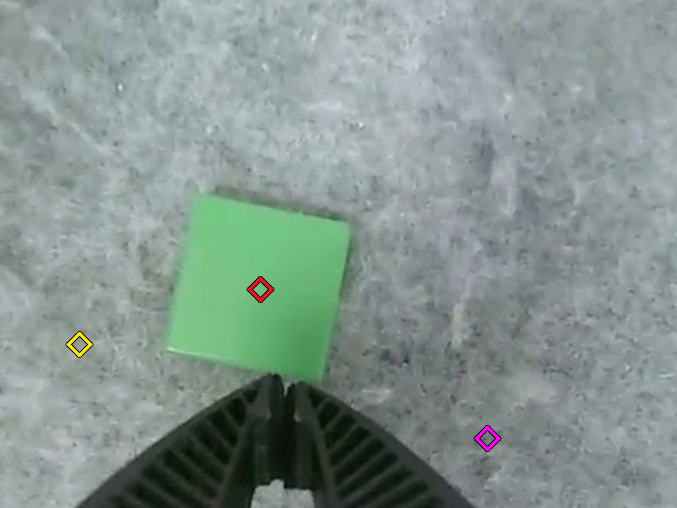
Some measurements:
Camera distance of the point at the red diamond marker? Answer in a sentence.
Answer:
From the viewpoint of this photo, the point at the red diamond marker is 149 mm away.
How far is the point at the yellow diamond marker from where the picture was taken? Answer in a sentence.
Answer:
The point at the yellow diamond marker has a depth from the camera of 145 mm.
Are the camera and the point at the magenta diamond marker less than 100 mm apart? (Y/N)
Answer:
N
